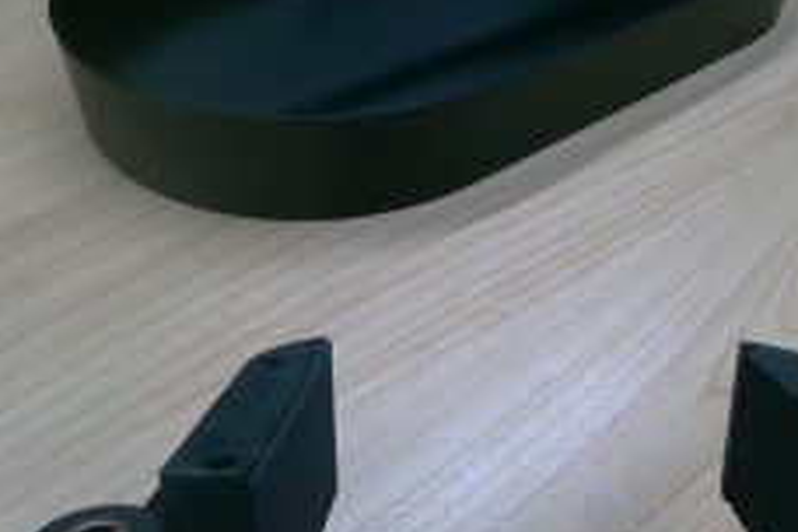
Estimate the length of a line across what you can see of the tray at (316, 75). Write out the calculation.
Physical span ≈ 19.2 cm
Opposite edges: (71, 75), (684, 75)
Apparent span = 684 - 71 = 613 px
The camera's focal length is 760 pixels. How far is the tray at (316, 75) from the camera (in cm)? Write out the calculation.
Depth = focal length · physical span / apparent span = 760 · 19.2 / 613 = 23.8 cm
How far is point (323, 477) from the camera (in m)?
0.10
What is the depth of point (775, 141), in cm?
24.3
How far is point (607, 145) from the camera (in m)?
0.24
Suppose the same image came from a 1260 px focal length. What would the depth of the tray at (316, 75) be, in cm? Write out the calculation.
Depth = focal length · physical span / apparent span = 1260 · 19.2 / 613 = 39.5 cm
